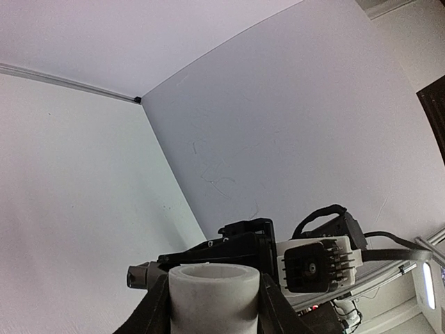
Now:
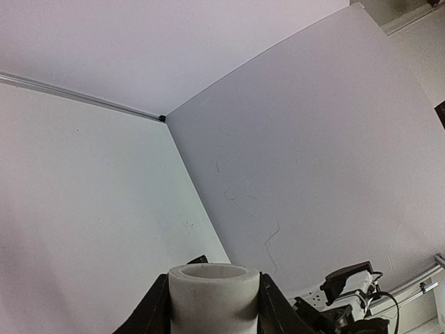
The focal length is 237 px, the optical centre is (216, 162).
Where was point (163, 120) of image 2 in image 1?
[139, 101]
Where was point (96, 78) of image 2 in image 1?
[69, 60]
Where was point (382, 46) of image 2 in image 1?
[365, 30]
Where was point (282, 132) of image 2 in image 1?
[260, 113]
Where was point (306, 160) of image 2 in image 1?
[284, 141]
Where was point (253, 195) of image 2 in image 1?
[231, 176]
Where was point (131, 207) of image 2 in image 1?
[105, 192]
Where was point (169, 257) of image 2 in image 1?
[146, 243]
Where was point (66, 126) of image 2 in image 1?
[37, 110]
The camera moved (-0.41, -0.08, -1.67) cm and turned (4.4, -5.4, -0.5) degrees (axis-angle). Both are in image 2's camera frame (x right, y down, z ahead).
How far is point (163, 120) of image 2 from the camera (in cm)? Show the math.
Same point in image 1: (139, 101)
Lens distortion: too large to triangulate
Estimated depth: about 99.7 cm
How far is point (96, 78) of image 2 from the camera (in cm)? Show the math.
Same point in image 1: (69, 60)
Lens distortion: too large to triangulate
Estimated depth: about 58.3 cm
